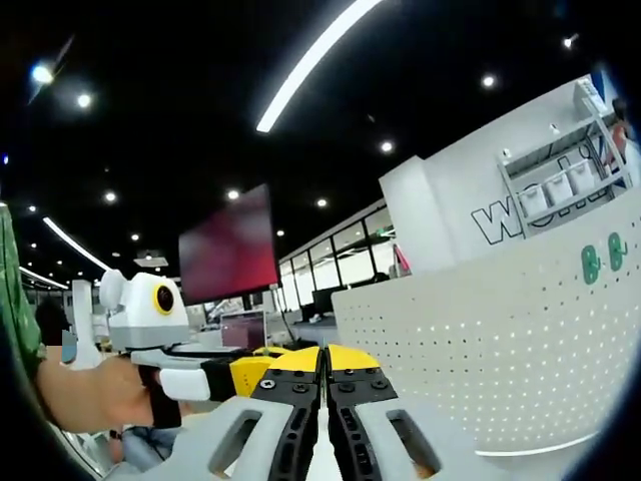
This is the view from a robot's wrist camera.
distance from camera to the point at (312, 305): 2.93 metres
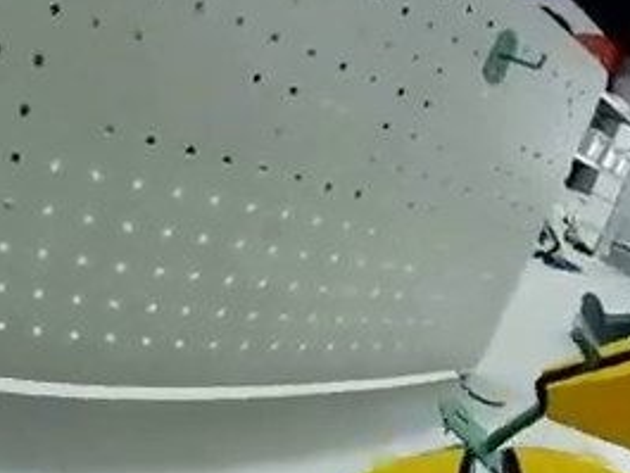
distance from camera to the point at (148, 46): 0.25 metres
